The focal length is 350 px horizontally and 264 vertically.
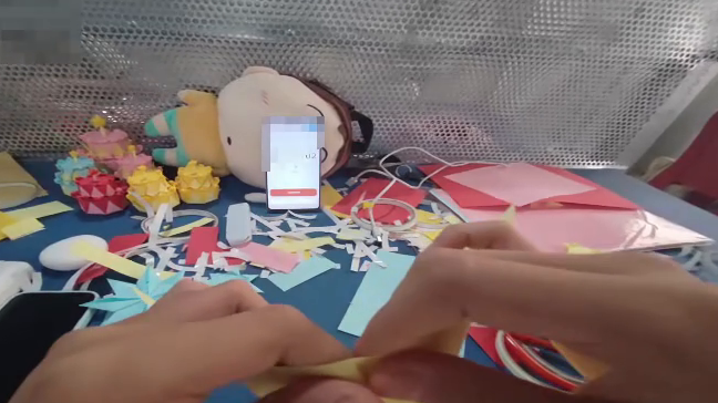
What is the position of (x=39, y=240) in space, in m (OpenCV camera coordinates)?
(-0.371, 0.058, 0.357)

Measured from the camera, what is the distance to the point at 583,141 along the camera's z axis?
74.9 centimetres

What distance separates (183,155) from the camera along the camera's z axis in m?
0.521

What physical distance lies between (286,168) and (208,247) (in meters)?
0.173

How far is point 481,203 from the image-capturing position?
552 millimetres

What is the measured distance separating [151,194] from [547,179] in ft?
2.147

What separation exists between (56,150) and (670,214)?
40.99 inches

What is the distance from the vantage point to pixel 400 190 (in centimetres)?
55.8

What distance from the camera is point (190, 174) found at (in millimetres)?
454

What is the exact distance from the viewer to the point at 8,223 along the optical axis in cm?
37.2

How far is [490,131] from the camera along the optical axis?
69.8 cm

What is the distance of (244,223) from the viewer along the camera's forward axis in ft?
1.372

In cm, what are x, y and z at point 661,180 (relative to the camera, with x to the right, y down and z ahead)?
(171.0, -14.2, 225.8)

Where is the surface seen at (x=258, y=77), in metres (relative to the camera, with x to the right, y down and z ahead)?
(-0.134, -0.214, 0.465)

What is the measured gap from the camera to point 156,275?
12.52 inches
